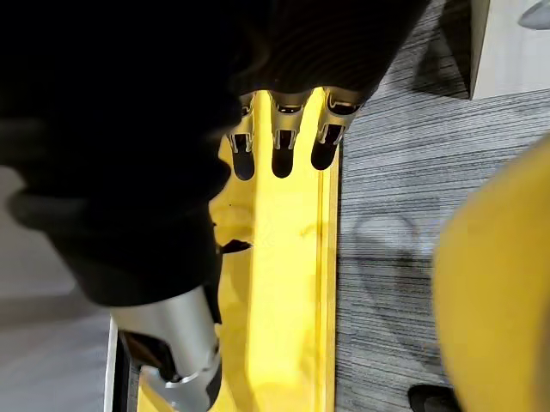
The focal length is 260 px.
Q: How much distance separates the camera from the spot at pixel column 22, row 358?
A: 597mm
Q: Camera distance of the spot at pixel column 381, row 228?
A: 492mm
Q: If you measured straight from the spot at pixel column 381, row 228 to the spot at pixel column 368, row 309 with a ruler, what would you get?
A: 155mm
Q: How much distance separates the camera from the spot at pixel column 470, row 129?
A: 427mm
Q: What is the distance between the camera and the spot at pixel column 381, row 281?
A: 484mm
